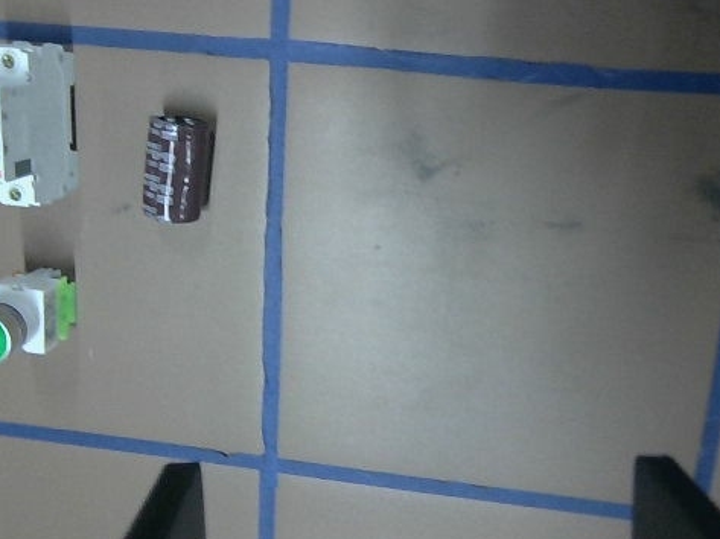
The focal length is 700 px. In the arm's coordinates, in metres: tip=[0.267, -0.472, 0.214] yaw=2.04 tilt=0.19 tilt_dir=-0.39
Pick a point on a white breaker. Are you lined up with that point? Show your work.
White breaker: at (3, 121)
Going straight down, the gripper lands at: (439, 237)
Offset right in the picture ≈ -0.196 m
Offset up in the picture ≈ 0.068 m
Picture right, in the arm's axes = (cos(yaw), sin(yaw)) = (cos(2.04), sin(2.04)) = (-0.452, 0.892)
Picture up, in the arm's axes = (-sin(yaw), cos(yaw)) = (-0.892, -0.452)
Move = offset right × picture right + offset up × picture up = -0.196 × (-0.452, 0.892) + 0.068 × (-0.892, -0.452) = (0.028, -0.206) m
Target = tip + move = (0.267, -0.472) + (0.028, -0.206) = (0.295, -0.678) m
Distance to move = √(0.028² + (-0.206)²) = 0.208 m
Lined up (within 0.02 m)? 0.208 ≥ 0.02, so no
